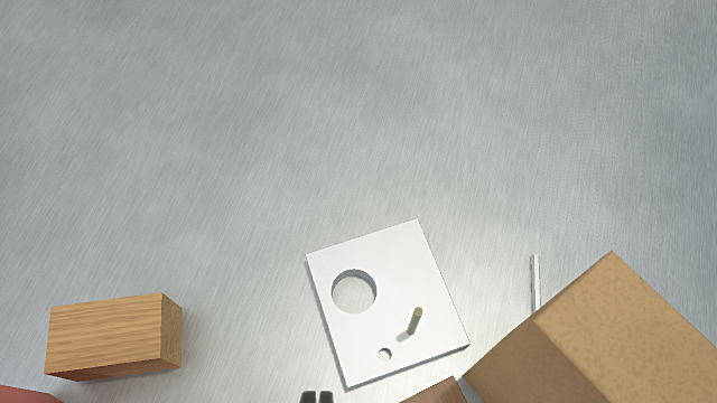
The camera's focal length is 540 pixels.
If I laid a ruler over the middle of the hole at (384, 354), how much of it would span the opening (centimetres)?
Around 0.8 centimetres.
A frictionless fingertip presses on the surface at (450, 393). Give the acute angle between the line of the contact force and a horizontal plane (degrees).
Around 90°.
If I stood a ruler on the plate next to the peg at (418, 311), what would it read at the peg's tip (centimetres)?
Around 4.9 centimetres.
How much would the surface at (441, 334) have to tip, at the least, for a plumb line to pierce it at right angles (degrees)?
Around 0°.
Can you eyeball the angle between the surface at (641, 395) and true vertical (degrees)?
Around 90°.
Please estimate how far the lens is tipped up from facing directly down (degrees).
Around 25°.
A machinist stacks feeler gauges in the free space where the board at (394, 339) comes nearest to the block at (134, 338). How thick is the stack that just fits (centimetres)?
Around 8.0 centimetres.
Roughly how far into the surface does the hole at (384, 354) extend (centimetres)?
Around 0.9 centimetres.
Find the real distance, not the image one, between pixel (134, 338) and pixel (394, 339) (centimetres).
Around 14.0 centimetres.
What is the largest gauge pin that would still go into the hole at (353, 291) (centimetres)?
Around 2.7 centimetres.
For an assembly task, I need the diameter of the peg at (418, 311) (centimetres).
Around 0.5 centimetres.
